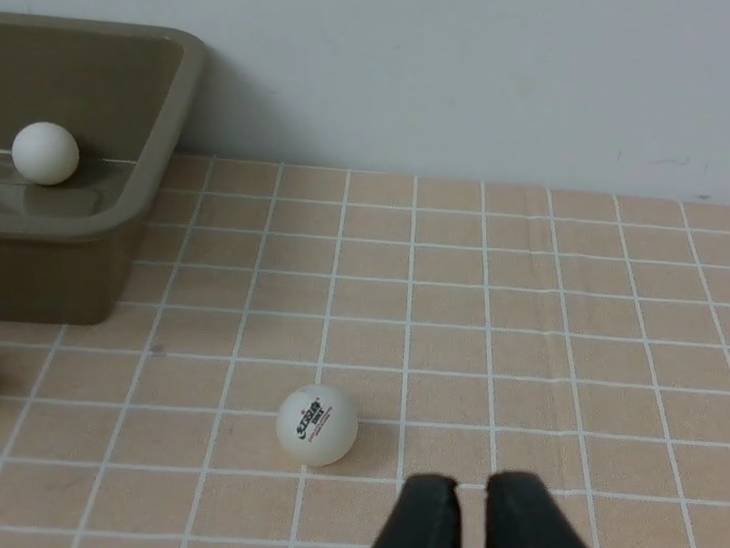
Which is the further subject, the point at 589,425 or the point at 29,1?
the point at 29,1

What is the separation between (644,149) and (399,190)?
0.174 meters

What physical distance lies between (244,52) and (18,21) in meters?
0.141

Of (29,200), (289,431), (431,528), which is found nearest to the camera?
(431,528)

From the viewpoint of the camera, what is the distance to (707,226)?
26.03 inches

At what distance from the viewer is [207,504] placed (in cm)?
46.6

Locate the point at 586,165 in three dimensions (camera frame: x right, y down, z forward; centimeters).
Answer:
(15.8, -7.7, 67.9)

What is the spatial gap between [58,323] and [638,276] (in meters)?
0.353

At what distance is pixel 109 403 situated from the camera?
0.515m

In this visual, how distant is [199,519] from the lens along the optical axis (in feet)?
1.507

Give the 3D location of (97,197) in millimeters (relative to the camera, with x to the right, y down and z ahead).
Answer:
(-174, -50, 653)

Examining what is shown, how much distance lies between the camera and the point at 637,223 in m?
0.662

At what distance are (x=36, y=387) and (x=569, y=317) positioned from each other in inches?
11.93

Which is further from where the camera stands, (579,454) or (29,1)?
(29,1)

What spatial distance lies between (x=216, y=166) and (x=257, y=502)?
29.5 cm

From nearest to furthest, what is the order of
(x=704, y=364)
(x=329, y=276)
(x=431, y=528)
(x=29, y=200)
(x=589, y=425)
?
(x=431, y=528)
(x=589, y=425)
(x=704, y=364)
(x=329, y=276)
(x=29, y=200)

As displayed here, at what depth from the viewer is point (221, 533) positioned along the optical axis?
454 mm

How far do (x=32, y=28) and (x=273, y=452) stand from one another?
0.331 m

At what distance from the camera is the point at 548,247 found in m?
0.635

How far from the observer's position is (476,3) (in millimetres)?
614

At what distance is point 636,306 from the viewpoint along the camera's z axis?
0.591 metres

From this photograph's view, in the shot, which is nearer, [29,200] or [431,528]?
[431,528]

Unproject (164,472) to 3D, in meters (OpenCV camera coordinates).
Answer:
(-0.097, 0.097, 0.481)
